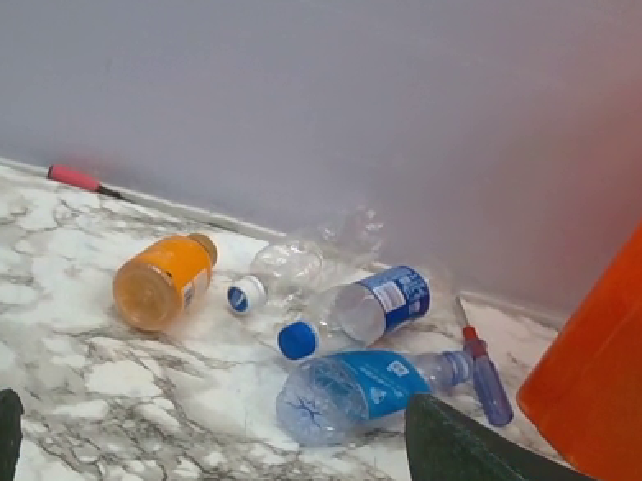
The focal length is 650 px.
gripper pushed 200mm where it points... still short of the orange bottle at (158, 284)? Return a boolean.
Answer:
True
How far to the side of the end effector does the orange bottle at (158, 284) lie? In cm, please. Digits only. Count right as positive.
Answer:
-6.0
